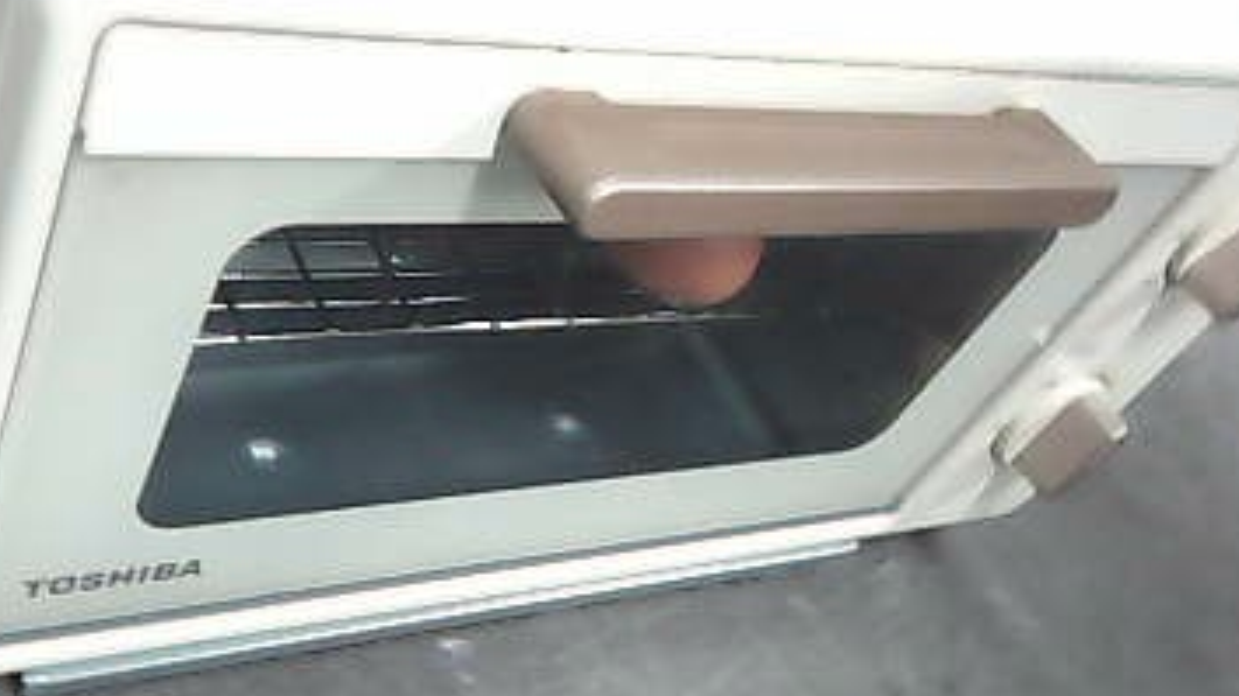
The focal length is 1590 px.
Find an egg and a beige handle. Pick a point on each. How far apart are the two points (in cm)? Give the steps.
Egg: pixel (691, 271), depth ≈ 34.4 cm
Beige handle: pixel (806, 166), depth ≈ 28.5 cm
Difference across the image ≈ 1.3 cm
Depth difference = 34.4 - 28.5 = 5.9 cm
Distance = √(difference across the image² + depth difference²) = √(1.3² + 5.9²) = 6.0 cm
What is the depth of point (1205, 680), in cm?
55.6
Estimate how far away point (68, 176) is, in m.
0.249
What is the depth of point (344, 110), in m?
0.255
